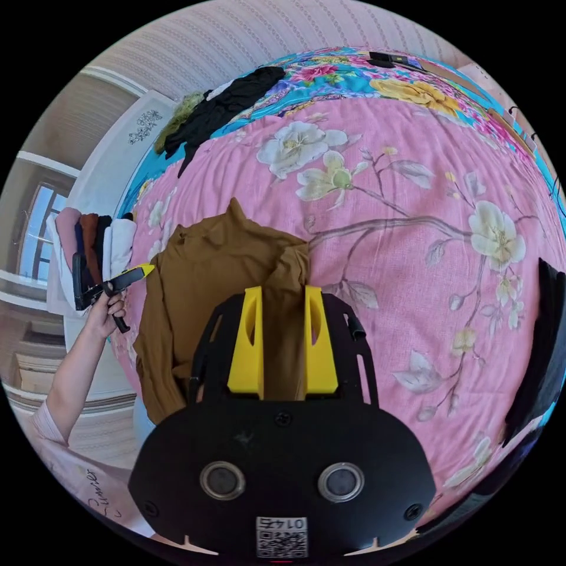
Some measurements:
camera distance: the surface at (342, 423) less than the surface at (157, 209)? yes
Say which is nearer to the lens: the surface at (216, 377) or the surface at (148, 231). the surface at (216, 377)
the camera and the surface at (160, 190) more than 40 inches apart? no
